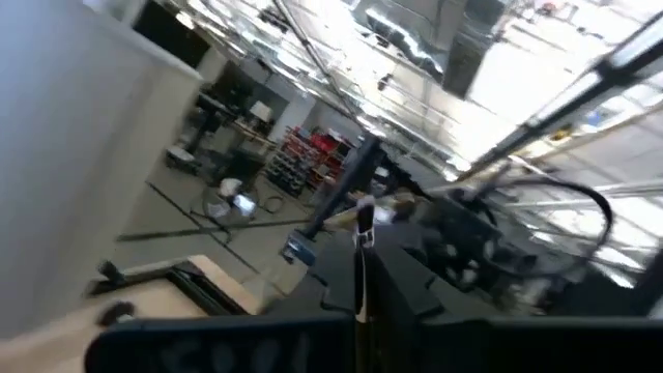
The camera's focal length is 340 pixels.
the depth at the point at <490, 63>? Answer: 3.30 metres
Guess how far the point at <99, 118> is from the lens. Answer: 0.22 metres
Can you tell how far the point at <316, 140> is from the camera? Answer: 5.10 metres
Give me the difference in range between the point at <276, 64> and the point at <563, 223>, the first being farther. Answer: 0.79 metres
